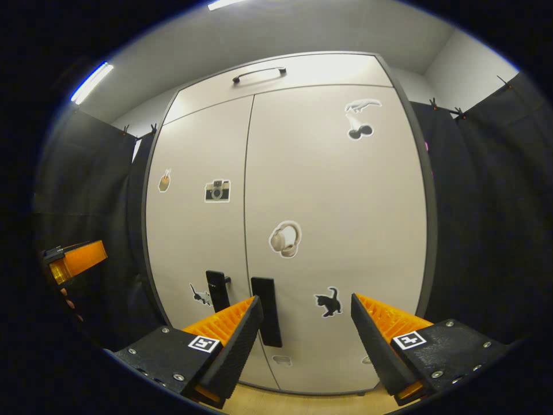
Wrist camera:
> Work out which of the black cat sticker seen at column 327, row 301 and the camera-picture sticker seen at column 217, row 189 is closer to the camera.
black cat sticker
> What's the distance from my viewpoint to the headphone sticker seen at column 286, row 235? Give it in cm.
25.5
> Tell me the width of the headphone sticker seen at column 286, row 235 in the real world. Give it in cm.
4.4
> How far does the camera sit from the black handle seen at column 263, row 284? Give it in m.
0.234
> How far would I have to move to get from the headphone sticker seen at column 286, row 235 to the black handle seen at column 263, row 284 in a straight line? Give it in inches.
3.4
